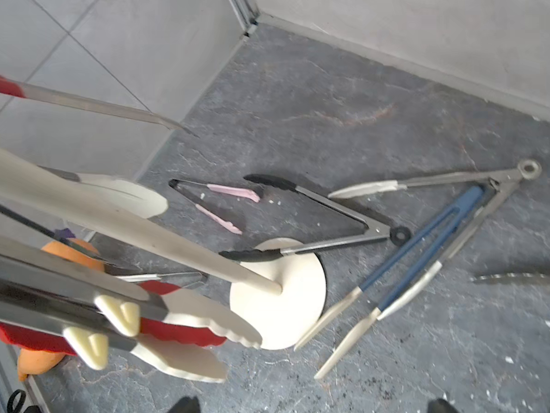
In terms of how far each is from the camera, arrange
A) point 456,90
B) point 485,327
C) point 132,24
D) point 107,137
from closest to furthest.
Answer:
point 485,327 < point 456,90 < point 132,24 < point 107,137

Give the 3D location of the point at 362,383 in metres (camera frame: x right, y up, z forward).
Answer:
(0.100, -0.189, 0.330)

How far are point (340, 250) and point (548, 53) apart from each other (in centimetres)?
31.9

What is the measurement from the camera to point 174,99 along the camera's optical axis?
0.693 metres

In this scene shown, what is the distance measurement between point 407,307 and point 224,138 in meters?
0.396

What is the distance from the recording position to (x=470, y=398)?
0.923ft

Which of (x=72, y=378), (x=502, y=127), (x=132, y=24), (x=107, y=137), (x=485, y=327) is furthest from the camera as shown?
(x=107, y=137)

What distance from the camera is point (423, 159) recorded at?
40.1 cm

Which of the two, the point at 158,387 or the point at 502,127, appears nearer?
the point at 502,127

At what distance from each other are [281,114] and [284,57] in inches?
4.62

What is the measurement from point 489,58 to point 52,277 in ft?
1.586

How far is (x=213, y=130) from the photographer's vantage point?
58.5 cm

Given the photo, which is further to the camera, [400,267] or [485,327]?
[400,267]

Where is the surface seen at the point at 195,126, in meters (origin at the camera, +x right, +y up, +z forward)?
(-0.140, 0.133, 0.609)

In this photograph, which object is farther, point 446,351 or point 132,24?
point 132,24

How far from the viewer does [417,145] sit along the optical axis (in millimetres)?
412

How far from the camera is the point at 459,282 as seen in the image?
326 mm

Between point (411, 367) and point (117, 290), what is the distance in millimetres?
303

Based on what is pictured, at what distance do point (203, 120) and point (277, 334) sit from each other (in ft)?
1.276

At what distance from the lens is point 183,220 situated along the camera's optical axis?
20.99 inches

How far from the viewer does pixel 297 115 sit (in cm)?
51.9

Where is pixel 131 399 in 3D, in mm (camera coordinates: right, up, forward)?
(-199, -254, 448)

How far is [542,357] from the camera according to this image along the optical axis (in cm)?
26.8
